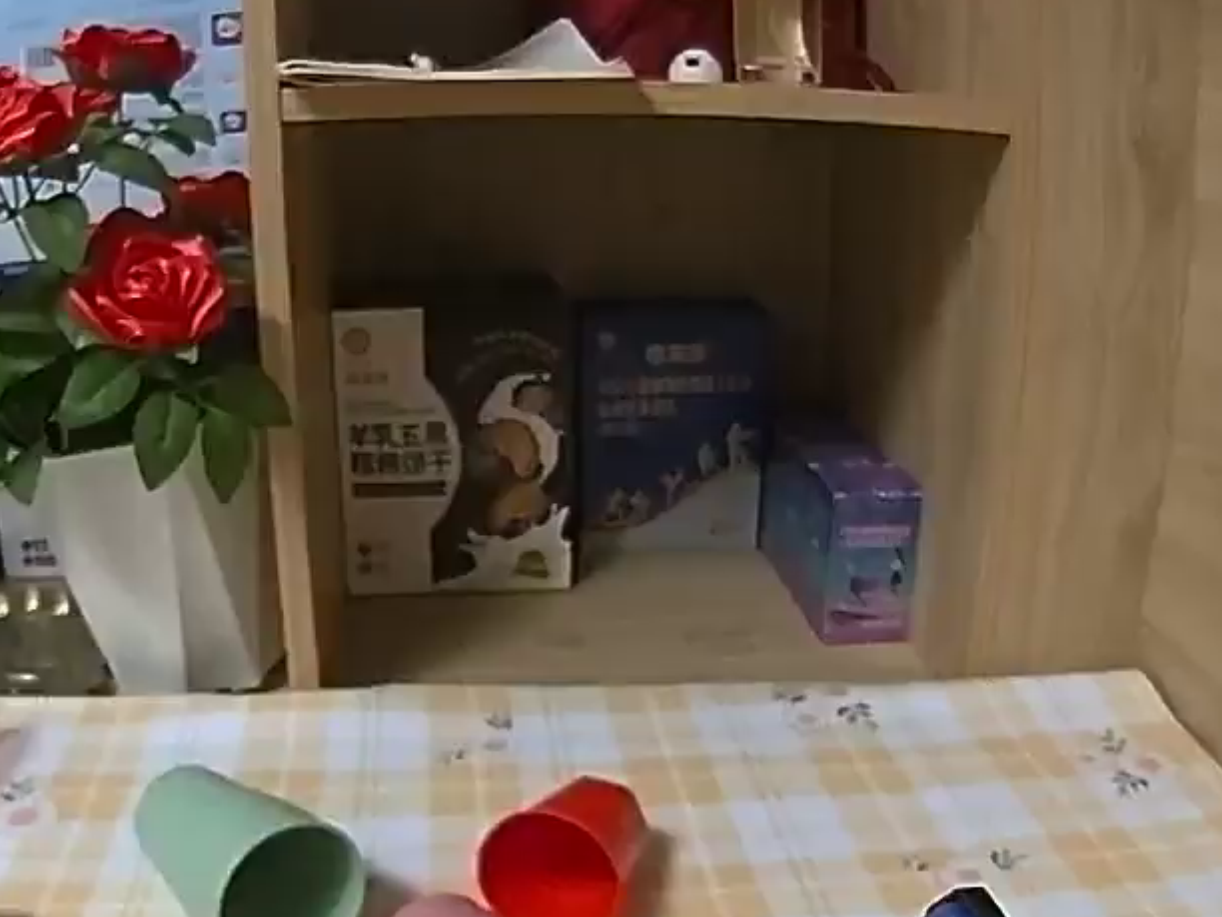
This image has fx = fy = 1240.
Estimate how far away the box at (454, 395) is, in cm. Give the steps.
True size ≈ 22.3 cm
Opposite edges: (449, 288), (465, 588)
Size in pixels = sqrt((465 - 449)^2 + (588 - 288)^2) = 300 px
Depth = focal length * true size / size in pixels = 1240 * 22.3 / 300 = 92.2 cm
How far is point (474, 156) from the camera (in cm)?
94.2
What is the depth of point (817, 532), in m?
0.84
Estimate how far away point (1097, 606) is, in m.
0.72
